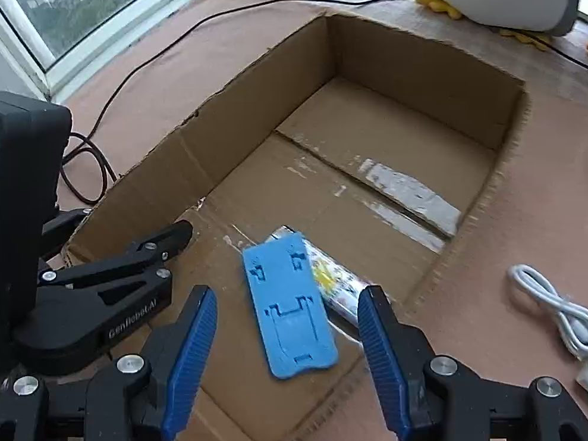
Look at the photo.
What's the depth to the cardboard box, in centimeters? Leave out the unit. 15.1
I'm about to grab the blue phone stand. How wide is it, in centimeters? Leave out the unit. 3.8
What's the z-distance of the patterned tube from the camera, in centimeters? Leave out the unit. 19.7
